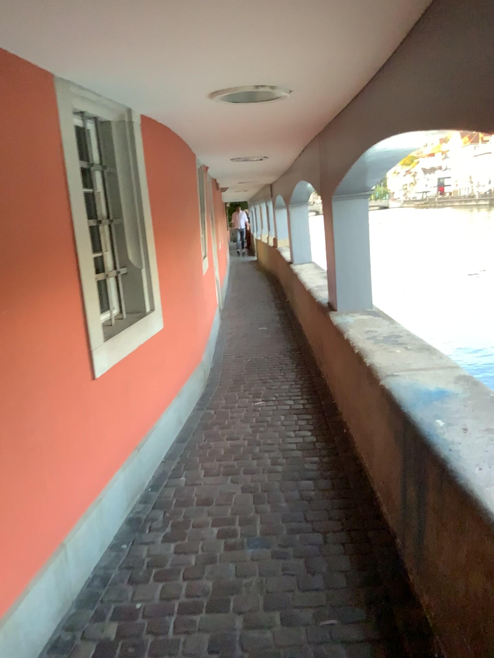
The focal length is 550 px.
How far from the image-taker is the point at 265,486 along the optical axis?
2.84 m

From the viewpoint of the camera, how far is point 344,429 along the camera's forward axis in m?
3.36

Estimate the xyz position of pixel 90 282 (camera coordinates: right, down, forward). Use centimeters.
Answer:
(-70, -18, 245)

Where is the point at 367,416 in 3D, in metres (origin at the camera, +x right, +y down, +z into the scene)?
(0.61, 0.48, 2.75)

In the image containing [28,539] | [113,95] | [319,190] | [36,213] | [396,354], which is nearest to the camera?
[28,539]

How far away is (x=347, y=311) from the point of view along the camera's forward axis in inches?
161

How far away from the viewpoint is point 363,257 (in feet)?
13.5

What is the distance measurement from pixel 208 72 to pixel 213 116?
100 cm

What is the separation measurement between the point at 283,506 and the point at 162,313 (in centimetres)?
150

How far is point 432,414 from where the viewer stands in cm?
200

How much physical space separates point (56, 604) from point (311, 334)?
112 inches

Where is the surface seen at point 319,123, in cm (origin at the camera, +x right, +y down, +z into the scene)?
(46, -125, 346)

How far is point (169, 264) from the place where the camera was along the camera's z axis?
3793 millimetres

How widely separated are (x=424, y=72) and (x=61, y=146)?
1.37m

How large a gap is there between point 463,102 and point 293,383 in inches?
127

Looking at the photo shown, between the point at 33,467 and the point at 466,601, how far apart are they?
1403 mm

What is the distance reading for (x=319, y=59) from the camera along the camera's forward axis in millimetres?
2053

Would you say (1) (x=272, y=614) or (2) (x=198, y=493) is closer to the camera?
(1) (x=272, y=614)

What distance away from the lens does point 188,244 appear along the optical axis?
4160 millimetres

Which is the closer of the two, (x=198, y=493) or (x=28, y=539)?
(x=28, y=539)

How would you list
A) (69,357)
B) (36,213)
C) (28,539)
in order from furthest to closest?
1. (69,357)
2. (36,213)
3. (28,539)

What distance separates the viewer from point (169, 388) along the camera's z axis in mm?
3627
